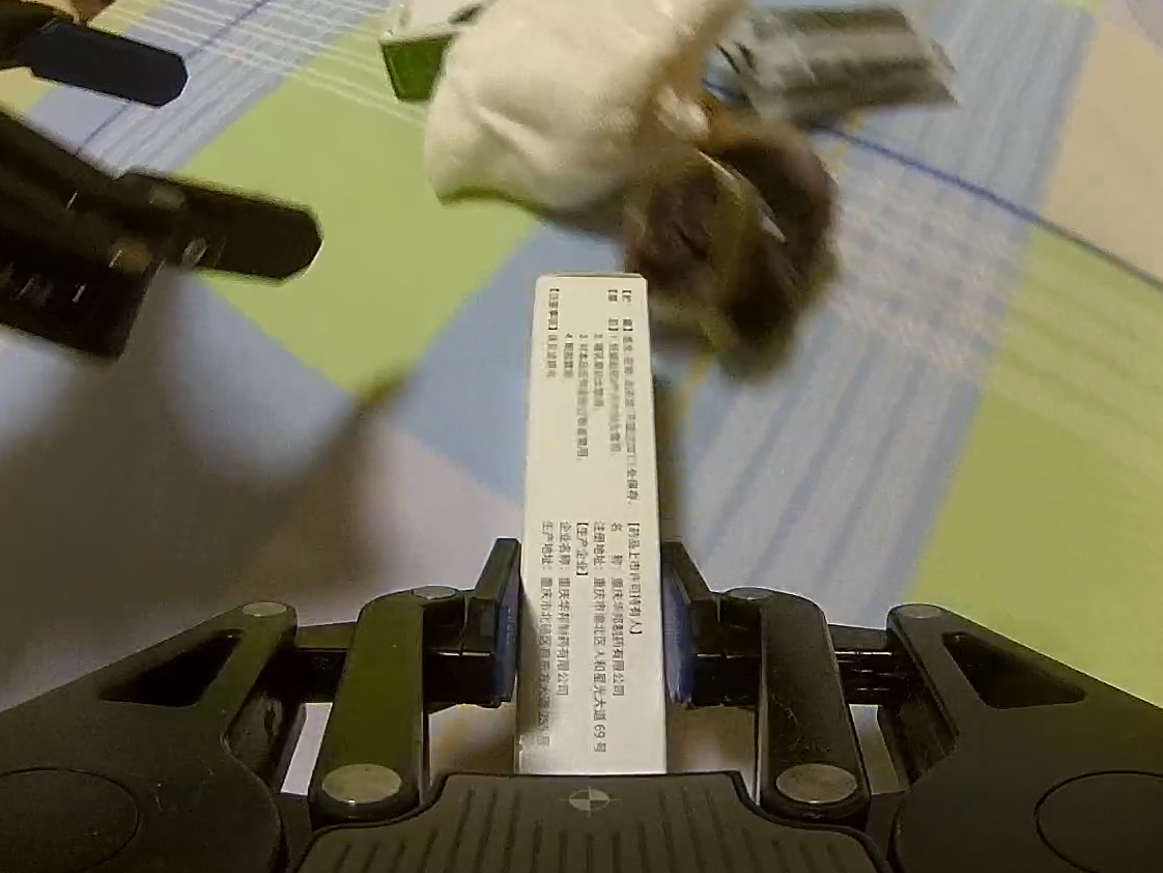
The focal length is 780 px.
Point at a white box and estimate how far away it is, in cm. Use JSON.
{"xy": [596, 540], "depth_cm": 13.0}
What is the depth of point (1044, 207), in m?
0.236
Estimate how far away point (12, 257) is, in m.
0.087
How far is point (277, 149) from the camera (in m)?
0.271
